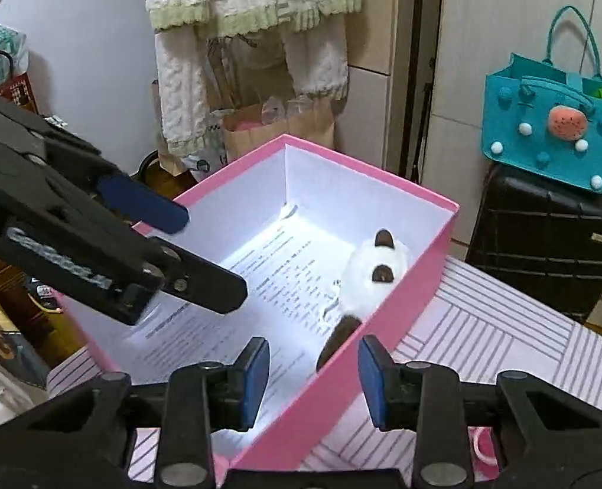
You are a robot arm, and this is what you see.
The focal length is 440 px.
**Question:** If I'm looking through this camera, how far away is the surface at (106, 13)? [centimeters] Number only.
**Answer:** 117.7

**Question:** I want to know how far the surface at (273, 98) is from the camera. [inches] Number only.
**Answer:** 47.4

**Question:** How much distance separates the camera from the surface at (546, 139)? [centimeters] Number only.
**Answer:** 73.9

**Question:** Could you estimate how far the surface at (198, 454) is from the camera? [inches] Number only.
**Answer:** 2.7

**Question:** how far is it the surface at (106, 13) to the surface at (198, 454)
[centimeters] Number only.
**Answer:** 148.9

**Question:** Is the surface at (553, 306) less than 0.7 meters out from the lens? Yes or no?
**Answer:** No

